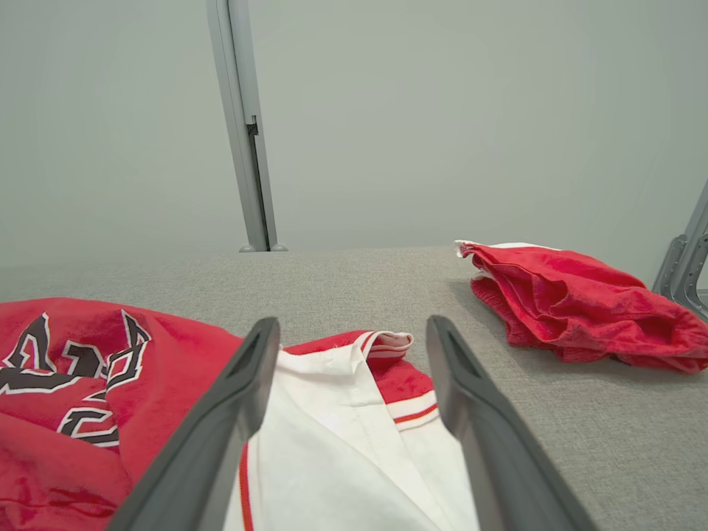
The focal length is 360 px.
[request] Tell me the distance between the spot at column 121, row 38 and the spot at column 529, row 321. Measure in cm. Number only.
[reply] 79.6
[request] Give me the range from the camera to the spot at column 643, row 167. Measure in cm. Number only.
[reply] 80.5
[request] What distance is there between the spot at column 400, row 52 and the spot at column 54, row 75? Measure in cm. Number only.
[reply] 63.4
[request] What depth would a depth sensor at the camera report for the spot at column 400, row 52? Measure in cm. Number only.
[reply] 69.2
